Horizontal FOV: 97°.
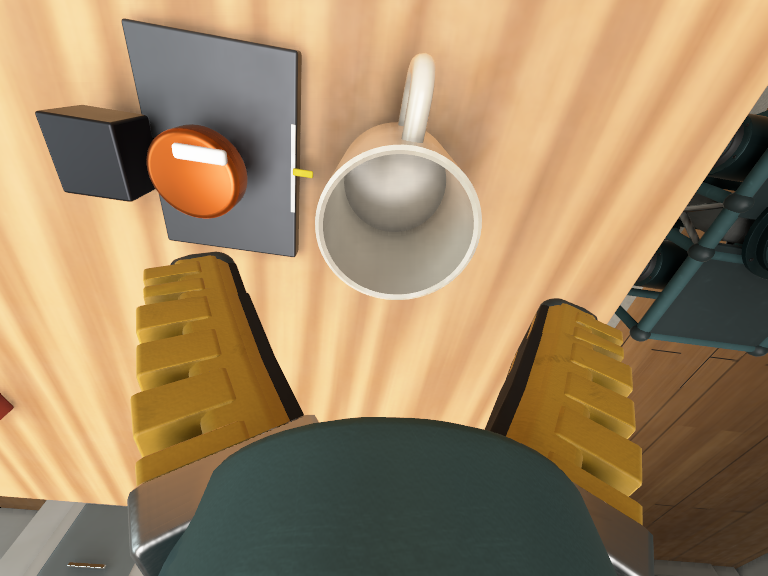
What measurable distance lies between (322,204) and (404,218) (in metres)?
0.105

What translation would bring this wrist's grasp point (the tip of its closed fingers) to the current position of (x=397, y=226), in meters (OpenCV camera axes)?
(0.009, -0.058, 0.146)

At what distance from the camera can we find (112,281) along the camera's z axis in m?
0.301

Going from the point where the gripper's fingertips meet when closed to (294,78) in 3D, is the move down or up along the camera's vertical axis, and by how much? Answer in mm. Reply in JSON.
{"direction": "up", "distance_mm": 138}

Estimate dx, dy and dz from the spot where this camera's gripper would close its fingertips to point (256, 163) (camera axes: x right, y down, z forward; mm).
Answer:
(-89, -97, 116)

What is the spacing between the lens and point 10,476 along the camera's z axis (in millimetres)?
489

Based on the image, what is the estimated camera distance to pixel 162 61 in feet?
0.661

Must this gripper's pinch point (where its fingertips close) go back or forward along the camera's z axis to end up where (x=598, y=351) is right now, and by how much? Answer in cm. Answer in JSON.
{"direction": "back", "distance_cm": 2.3}

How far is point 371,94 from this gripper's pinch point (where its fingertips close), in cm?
17.0

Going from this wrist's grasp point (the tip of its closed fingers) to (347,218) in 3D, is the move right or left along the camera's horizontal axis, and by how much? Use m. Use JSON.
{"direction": "left", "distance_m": 0.027}

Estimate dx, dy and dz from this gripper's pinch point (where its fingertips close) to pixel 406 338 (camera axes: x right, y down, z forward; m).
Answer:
(0.021, 0.040, 0.218)

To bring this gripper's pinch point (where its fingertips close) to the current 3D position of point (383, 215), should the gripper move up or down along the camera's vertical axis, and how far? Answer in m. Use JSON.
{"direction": "up", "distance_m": 0.066}

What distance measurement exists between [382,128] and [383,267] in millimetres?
85

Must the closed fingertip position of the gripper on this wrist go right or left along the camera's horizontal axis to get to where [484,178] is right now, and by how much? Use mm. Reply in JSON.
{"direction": "right", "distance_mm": 73}

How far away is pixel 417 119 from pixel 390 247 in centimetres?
10.2

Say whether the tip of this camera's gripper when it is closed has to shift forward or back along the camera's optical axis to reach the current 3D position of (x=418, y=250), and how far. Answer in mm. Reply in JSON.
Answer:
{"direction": "forward", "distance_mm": 116}

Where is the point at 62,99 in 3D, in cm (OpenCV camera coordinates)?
(-21.2, -12.4, 22.3)

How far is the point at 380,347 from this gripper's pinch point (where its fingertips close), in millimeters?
230

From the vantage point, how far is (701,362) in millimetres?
1413

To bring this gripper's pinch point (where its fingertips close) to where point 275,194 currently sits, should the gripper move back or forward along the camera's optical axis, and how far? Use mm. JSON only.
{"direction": "forward", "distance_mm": 127}
